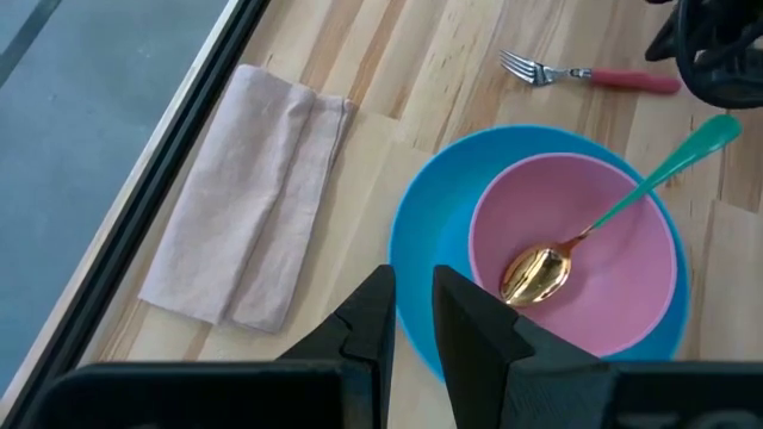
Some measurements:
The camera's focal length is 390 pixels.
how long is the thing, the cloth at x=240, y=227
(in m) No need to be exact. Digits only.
0.23
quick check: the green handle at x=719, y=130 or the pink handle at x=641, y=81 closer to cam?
green handle
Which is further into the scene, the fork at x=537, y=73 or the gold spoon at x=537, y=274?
fork
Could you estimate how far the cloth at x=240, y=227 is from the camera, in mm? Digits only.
352
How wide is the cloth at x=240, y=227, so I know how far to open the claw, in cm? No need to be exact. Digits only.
12
